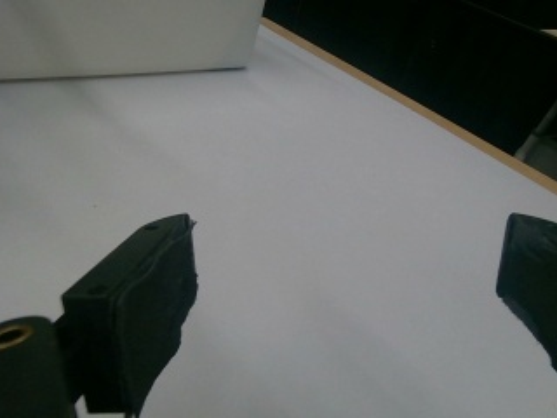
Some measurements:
Q: Find the depth of pixel (326, 199).
A: 27.6 centimetres
Q: how far apart pixel (159, 140) and pixel (517, 70)
A: 179.5 centimetres
Q: Tell me how far into the scene pixel (126, 272) sits, measured from the camera.
A: 7.0 centimetres
